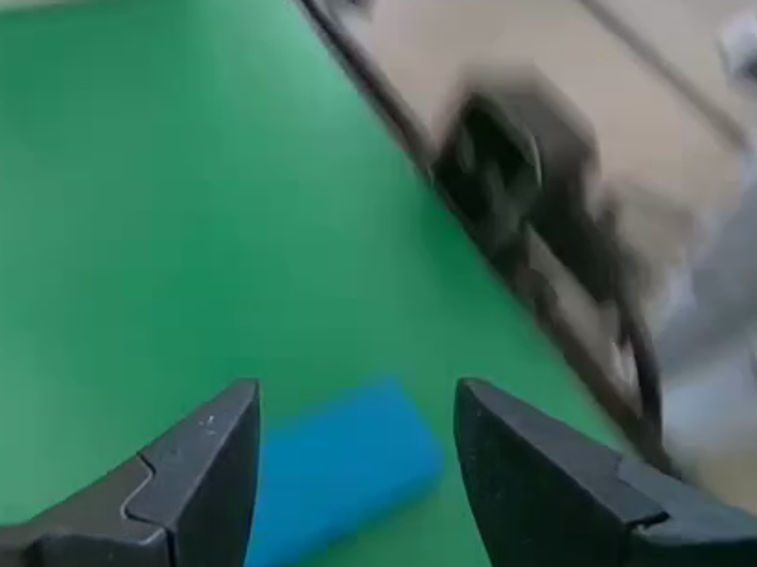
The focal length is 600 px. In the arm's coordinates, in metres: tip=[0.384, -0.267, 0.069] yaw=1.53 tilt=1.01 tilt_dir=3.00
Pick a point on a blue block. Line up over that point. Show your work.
Blue block: at (343, 470)
Spot straight below the gripper: (314, 505)
Gap right in the picture ≈ 0.008 m
Gap up in the picture ≈ 0.009 m
Picture right, in the arm's axes = (cos(yaw), sin(yaw)) = (cos(1.53), sin(1.53)) = (0.041, 0.999)
Picture up, in the arm's axes = (-sin(yaw), cos(yaw)) = (-0.999, 0.041)
Move = gap right * picture right + gap up * picture up = 0.008 * (0.041, 0.999) + 0.009 * (-0.999, 0.041) = (-0.009, 0.008) m
Goal = tip + move = (0.384, -0.267) + (-0.009, 0.008) = (0.375, -0.259) m
Distance to move = sqrt((-0.009)^2 + 0.008^2) = 0.012 m
Already lined up (within 0.02 m)? 0.012 < 0.02, so yes
